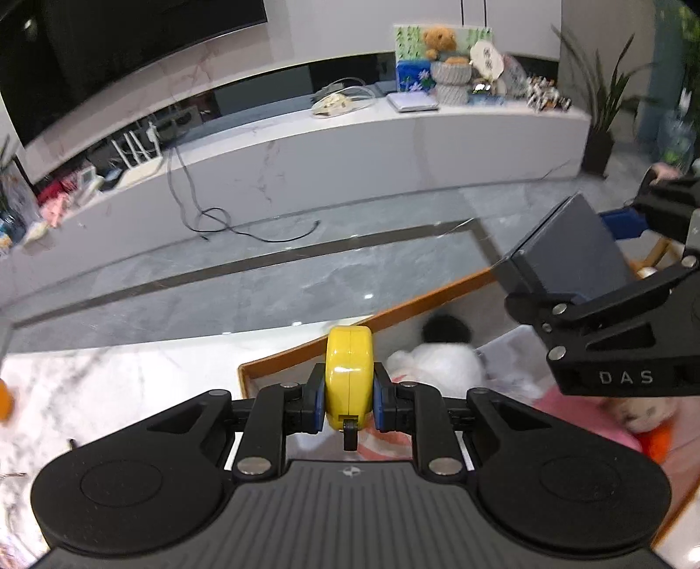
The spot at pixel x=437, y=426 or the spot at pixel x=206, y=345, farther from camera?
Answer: The spot at pixel x=206, y=345
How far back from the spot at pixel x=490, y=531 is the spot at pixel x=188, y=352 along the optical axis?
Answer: 23.9 centimetres
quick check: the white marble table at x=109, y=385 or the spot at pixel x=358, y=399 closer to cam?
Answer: The spot at pixel x=358, y=399
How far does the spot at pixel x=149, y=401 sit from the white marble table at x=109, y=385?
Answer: 6.7 centimetres
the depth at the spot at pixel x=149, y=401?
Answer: 25.1 centimetres
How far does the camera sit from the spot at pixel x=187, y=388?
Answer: 25.6 centimetres
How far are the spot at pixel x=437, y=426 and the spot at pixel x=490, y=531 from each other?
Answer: 3.7 centimetres
